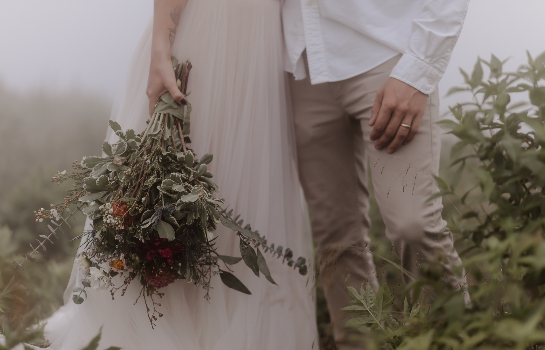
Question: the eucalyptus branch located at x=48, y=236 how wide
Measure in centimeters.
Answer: 6.0

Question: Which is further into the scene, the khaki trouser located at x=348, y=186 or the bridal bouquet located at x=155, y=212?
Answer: khaki trouser

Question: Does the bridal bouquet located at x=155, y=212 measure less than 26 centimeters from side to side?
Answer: no

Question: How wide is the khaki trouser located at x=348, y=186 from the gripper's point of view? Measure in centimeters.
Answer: 37.7

